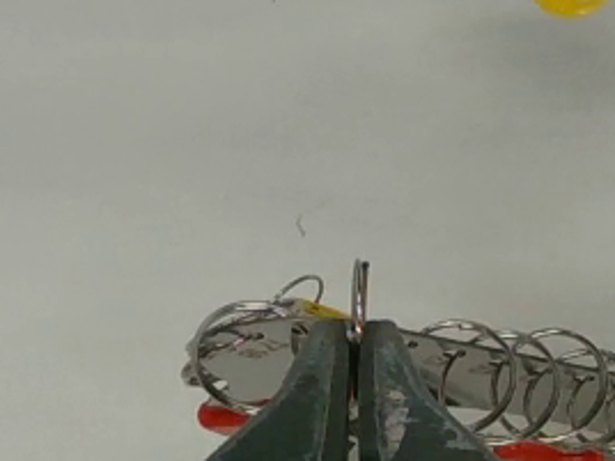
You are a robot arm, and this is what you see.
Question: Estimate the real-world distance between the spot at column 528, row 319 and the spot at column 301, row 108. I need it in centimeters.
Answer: 14.1cm

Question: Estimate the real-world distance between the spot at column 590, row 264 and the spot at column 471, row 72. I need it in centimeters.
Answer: 9.5cm

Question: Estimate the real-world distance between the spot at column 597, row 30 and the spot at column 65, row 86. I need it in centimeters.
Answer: 27.2cm

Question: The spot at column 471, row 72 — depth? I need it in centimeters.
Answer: 33.3cm

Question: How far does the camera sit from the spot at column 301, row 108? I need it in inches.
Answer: 14.6in

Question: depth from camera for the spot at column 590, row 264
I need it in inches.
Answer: 10.8in

